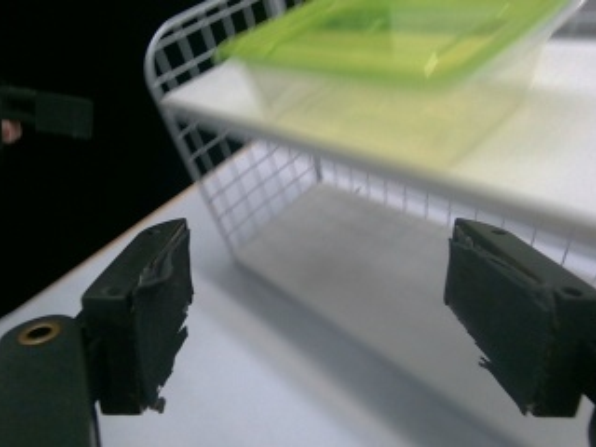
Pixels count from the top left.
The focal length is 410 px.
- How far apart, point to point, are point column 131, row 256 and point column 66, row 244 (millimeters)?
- Straight line: 1123 mm.
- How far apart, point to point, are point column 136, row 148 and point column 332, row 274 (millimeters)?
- Straight line: 815 mm.
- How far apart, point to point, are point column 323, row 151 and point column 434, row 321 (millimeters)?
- Straight line: 187 mm.
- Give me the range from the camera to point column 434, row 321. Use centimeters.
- 33.9 cm.
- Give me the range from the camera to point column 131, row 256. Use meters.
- About 0.079 m.
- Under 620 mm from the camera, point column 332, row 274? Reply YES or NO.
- YES
